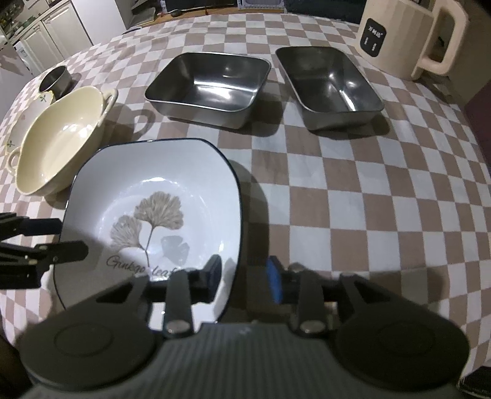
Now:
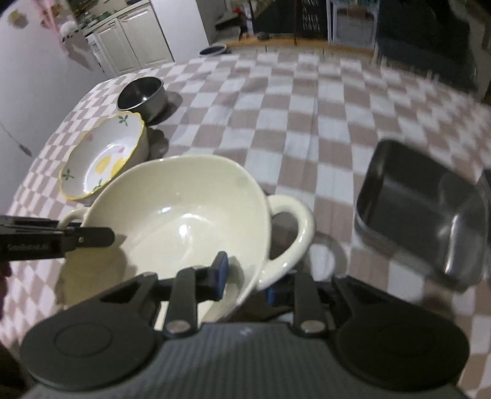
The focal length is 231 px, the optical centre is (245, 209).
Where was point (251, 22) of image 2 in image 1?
[164, 1]
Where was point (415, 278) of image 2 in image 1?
[210, 130]
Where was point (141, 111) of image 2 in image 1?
[53, 89]
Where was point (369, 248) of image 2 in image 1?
[173, 120]
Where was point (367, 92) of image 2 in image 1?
[206, 34]
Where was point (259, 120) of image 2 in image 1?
[123, 74]
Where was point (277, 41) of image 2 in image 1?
[189, 14]
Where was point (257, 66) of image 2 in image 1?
[133, 39]
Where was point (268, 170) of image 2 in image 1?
[120, 99]
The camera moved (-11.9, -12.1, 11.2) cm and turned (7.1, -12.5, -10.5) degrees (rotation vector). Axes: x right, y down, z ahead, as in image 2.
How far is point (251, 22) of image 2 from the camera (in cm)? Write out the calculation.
Same point in image 1: (164, 1)
Lens distortion: too large to triangulate
Depth by eye ~ 146.4 cm
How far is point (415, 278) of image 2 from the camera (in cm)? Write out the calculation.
Same point in image 1: (210, 130)
Lens distortion: too large to triangulate
Depth by eye ~ 15.4 cm
